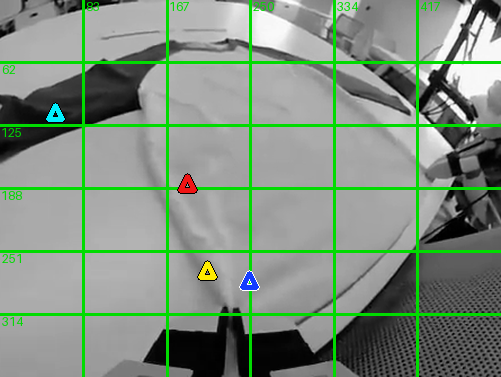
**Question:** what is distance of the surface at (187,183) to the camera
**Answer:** 176 mm

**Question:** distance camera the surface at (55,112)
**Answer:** 174 mm

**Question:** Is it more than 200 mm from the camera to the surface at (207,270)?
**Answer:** No

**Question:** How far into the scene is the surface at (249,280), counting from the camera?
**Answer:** 141 mm

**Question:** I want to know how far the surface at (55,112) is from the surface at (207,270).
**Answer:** 218 mm

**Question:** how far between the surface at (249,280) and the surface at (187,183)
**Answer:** 85 mm

